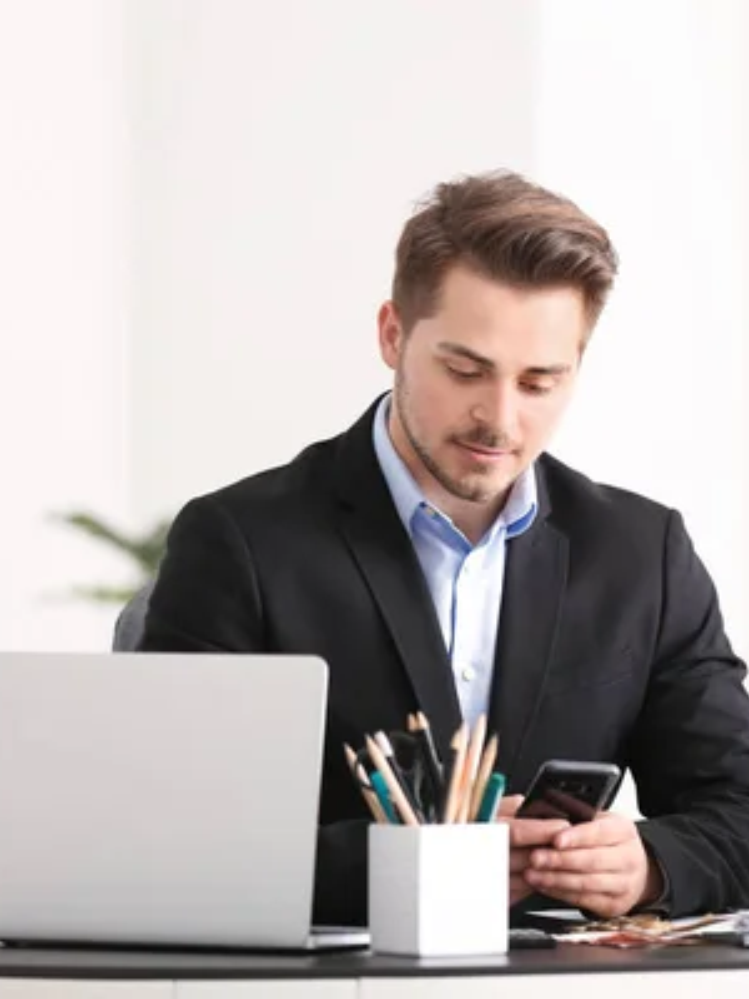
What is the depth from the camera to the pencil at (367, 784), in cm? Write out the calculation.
Edge pixels: (345, 744), (384, 823)
True size parallel to the image plane: about 7.5 cm
Size in pixels = sqrt((384 - 345)^2 + (823 - 744)^2) = 88 px
Focal length: about 4710 px
Depth = focal length * true size / size in pixels = 4710 * 7.5 / 88 = 401.4 cm
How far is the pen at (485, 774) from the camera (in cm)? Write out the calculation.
Edge pixels: (494, 737), (469, 821)
True size parallel to the image plane: about 7.5 cm
Size in pixels = sqrt((494 - 469)^2 + (821 - 737)^2) = 88 px
Depth = focal length * true size / size in pixels = 4710 * 7.5 / 88 = 401.4 cm
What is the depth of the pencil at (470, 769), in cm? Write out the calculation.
Edge pixels: (478, 716), (459, 823)
True size parallel to the image plane: about 9.2 cm
Size in pixels = sqrt((478 - 459)^2 + (823 - 716)^2) = 109 px
Depth = focal length * true size / size in pixels = 4710 * 9.2 / 109 = 397.5 cm
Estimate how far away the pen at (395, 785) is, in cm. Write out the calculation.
Edge pixels: (374, 734), (409, 825)
True size parallel to the image plane: about 8.3 cm
Size in pixels = sqrt((409 - 374)^2 + (825 - 734)^2) = 97 px
Depth = focal length * true size / size in pixels = 4710 * 8.3 / 97 = 403.0 cm
